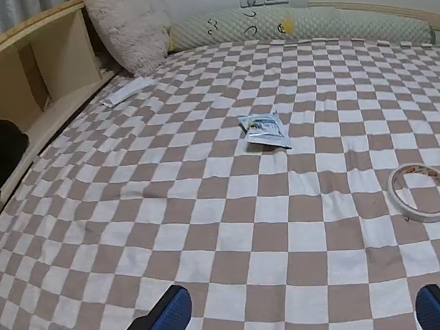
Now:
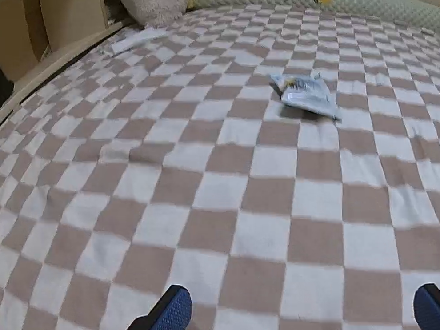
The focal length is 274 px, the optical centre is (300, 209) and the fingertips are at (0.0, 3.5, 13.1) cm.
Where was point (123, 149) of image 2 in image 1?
[138, 189]
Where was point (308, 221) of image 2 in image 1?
[265, 224]
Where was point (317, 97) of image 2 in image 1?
[270, 134]
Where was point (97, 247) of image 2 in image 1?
[129, 256]
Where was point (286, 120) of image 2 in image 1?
[250, 153]
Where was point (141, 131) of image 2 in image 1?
[148, 174]
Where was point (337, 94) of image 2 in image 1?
[290, 126]
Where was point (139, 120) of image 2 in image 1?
[145, 165]
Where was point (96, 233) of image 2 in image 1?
[127, 248]
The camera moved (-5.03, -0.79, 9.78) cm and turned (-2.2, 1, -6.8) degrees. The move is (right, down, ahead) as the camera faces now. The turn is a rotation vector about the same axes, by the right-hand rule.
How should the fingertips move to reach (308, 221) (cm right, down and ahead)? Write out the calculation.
Match in image 1: (265, 224)
Lens distortion: small
Corrected for the turn = (265, 224) rotated by (2.2, -1, 6.8) degrees = (259, 209)
Disparity in x = 259 − 308 = -49 px
Pixels from centre = 259 − 300 = -41 px
Depth = (focal length × move right − pixels from centre × move ahead) ÷ disparity = (274 × (-5.03) − (-41) × 9.78) ÷ (-49) = (-1378.22 − (-400.98)) ÷ (-49) = -977.24 ÷ (-49) = 19.9 cm
Right of the camera = (x − centre x) × depth ÷ focal length = (308 − 300) × 19.9 ÷ 274 = 0.6 cm
Down from the camera = (y − centre y) × depth ÷ focal length = (221 − 209) × 19.9 ÷ 274 = 0.9 cm
Offset = (right, down, depth) − fingertips = (0.6, 0.9, 19.9) − (0.0, 3.5, 13.1) = (0.6, -2.6, 6.8) cm
Would the fingertips close on that exact spot? no
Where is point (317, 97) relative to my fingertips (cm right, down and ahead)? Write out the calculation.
Match in image 1: (270, 134)
Lens distortion: small
Corrected for the turn = (270, 134) rotated by (2.2, -1, 6.8) degrees = (275, 119)
Disparity in x = 275 − 317 = -42 px
Pixels from centre = 275 − 300 = -25 px
Depth = (focal length × move right − pixels from centre × move ahead) ÷ disparity = (274 × (-5.03) − (-25) × 9.78) ÷ (-42) = (-1378.22 − (-244.5)) ÷ (-42) = -1133.72 ÷ (-42) = 27.0 cm
Right of the camera ≈ 1.7 cm
Down from the camera ≈ -11.7 cm
Offset = (right, down, depth) − fingertips = (1.7, -11.7, 27.0) − (0.0, 3.5, 13.1) = (1.7, -15.2, 13.9) cm
Would the fingertips close on that exact spot? no
